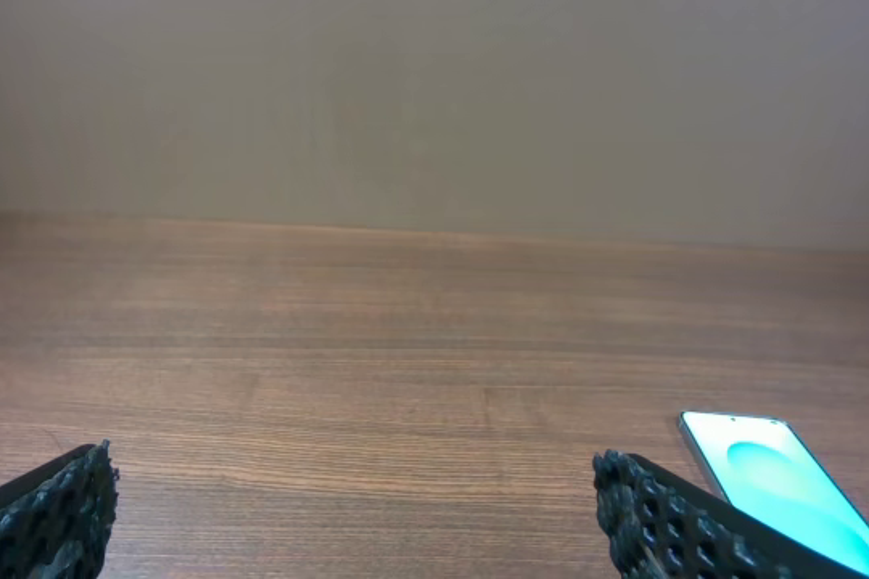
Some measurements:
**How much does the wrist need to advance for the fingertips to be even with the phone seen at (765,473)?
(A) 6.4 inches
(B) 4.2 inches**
A

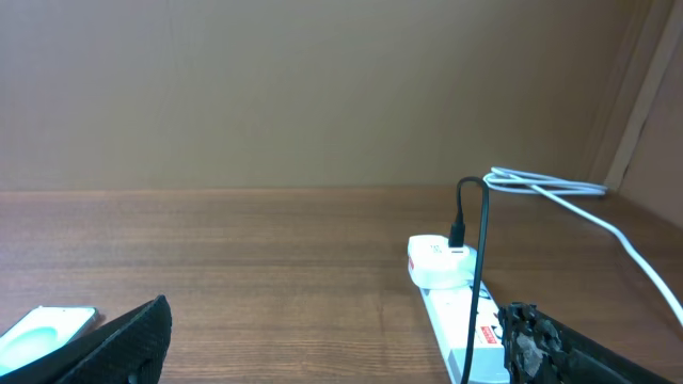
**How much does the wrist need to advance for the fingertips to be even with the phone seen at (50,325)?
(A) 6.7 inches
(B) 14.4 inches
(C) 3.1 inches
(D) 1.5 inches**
A

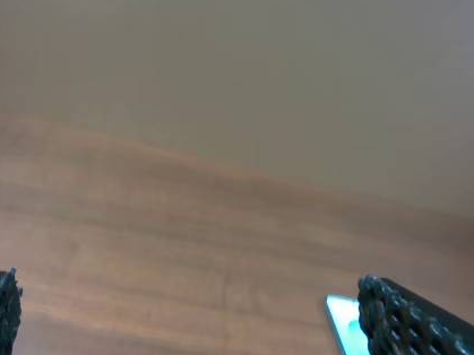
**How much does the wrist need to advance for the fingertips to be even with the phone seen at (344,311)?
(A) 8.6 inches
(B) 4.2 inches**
A

